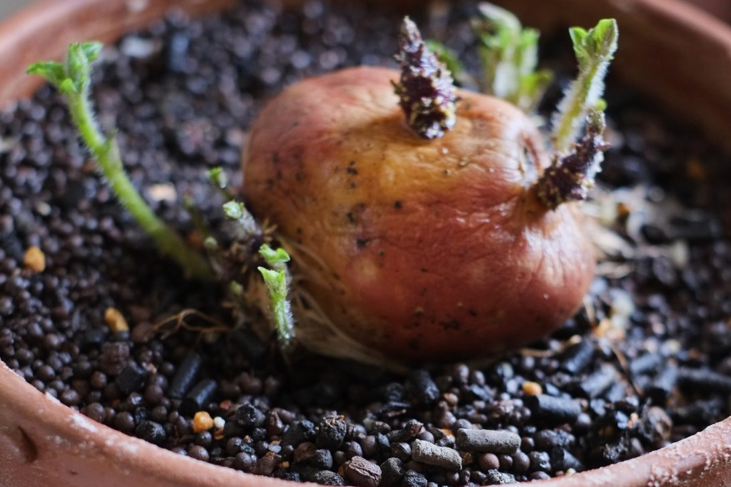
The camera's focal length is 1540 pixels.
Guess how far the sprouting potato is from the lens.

267mm

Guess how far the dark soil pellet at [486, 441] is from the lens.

261mm

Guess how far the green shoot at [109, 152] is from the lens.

284mm

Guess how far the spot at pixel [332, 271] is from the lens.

272mm

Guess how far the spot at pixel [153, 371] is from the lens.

273mm

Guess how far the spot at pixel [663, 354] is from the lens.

301mm

